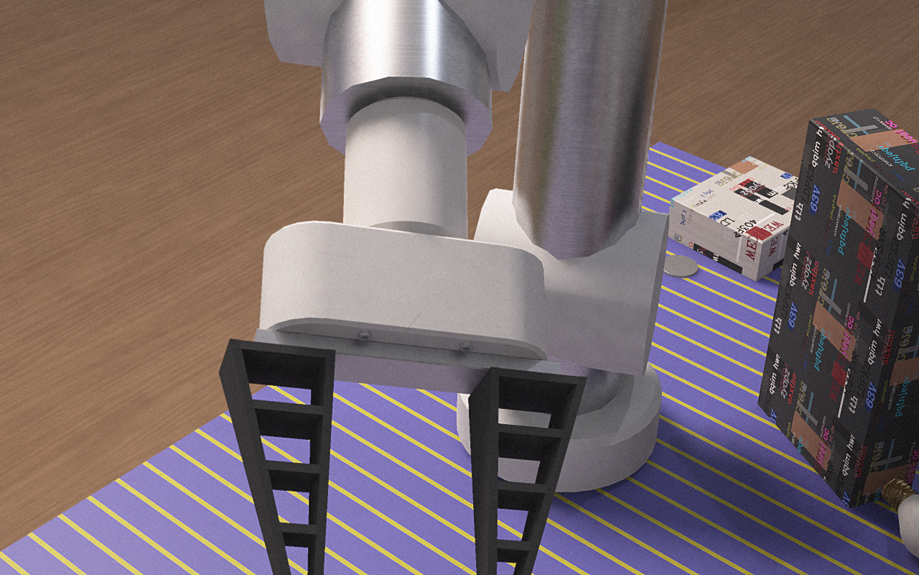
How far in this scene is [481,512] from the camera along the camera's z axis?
476 mm

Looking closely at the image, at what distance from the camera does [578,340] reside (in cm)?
70.4

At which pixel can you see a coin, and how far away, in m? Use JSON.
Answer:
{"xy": [680, 267], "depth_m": 0.920}

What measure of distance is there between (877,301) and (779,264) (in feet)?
0.78

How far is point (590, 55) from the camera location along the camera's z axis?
25.65 inches

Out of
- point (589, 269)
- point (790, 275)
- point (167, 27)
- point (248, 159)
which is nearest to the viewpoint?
point (589, 269)

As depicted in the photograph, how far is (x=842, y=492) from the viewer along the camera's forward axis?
745 millimetres

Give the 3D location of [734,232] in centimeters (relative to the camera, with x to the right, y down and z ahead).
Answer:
(16.9, -3.4, 90.8)

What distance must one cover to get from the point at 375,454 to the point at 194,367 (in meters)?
1.27

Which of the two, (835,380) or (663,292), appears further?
(663,292)

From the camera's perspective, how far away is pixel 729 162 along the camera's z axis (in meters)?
2.52

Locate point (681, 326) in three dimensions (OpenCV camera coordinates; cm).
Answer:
(13.1, 2.3, 87.0)

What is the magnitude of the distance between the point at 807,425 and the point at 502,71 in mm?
310

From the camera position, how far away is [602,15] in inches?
25.33

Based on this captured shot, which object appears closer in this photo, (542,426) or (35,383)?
(542,426)

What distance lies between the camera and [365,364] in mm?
483

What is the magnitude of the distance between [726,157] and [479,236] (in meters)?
1.89

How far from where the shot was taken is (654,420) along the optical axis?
2.470ft
